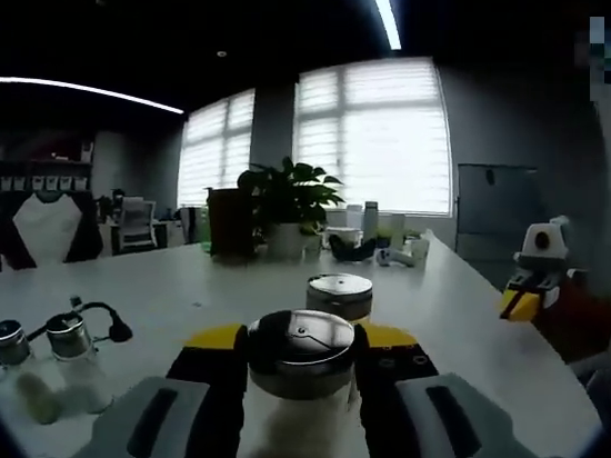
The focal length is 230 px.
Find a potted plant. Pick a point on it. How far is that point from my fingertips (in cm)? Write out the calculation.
Where the fingertips would meet: at (298, 312), depth ≈ 12.4 cm
Potted plant: at (289, 197), depth ≈ 81.9 cm
Forward = object depth - fingertip depth = 81.9 - 12.4 = 69.5 cm
Right of the fingertips ≈ -4.5 cm
Down from the fingertips ≈ -13.8 cm
Total distance = sqrt(forward^2 + right^2 + down^2) = sqrt(69.5^2 + (-4.5)^2 + (-13.8)^2) = 71.0 cm
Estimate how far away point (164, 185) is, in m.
3.862
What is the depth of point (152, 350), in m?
0.222
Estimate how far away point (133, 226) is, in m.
2.182
